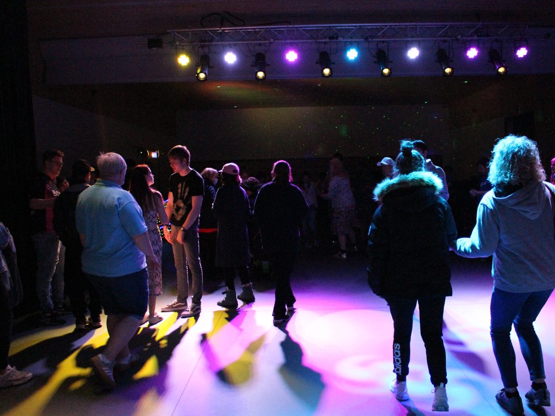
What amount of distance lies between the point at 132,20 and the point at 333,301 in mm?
4776

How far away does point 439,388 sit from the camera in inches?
87.8

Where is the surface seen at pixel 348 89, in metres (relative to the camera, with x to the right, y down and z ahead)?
(1.60, -2.69, 9.31)

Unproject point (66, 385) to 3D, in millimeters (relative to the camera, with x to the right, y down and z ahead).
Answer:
(-1372, 1152, 2724)

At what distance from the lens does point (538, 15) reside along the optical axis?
591 cm

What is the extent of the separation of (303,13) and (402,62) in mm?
1915

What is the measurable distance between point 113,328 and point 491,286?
13.2ft

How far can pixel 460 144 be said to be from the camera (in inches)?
447

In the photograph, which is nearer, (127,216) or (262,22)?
(127,216)

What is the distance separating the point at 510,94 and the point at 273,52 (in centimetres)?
562

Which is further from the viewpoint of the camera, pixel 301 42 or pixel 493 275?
pixel 301 42

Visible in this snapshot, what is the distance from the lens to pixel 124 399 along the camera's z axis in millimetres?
2506

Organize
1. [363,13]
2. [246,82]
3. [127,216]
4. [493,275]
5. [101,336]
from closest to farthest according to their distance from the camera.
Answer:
[493,275]
[127,216]
[101,336]
[363,13]
[246,82]

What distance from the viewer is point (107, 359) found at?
2.61 meters

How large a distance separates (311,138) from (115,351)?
9.77m

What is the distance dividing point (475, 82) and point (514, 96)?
0.85 meters

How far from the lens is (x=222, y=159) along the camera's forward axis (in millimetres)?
11964

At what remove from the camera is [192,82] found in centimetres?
771

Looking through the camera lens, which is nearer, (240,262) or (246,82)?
(240,262)

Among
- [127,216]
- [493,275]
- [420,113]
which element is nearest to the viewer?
[493,275]

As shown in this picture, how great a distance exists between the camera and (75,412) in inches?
94.0

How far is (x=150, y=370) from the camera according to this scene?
286 cm

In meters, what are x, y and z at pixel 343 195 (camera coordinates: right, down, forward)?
(1.08, -0.20, 6.75)
